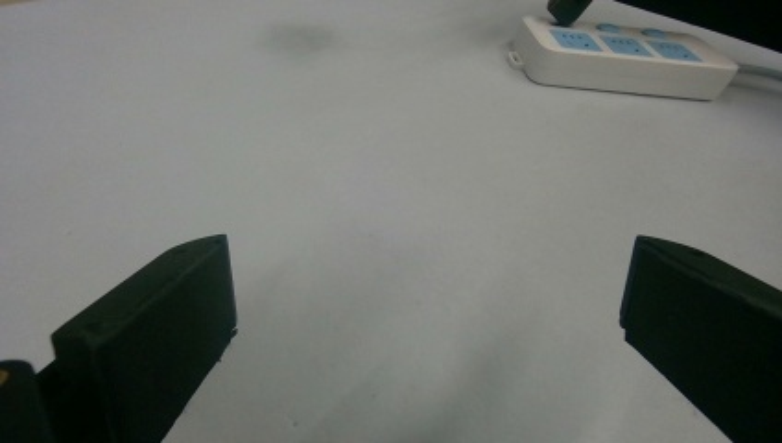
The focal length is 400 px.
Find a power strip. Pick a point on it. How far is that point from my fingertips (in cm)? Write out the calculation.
Where the fingertips would meet: pixel (425, 248), depth ~ 11.4 cm
Power strip: pixel (587, 56), depth ~ 29.9 cm
Ahead = object depth - fingertip depth = 29.9 - 11.4 = 18.5 cm
Right of the fingertips ~ 13.8 cm
Down from the fingertips ~ -13.2 cm
Distance = sqrt(ahead**2 + right**2 + down**2) = sqrt(18.5**2 + 13.8**2 + (-13.2)**2) = 26.6 cm
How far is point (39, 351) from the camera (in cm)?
13.5
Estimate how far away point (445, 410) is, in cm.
13.9
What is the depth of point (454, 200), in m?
0.214
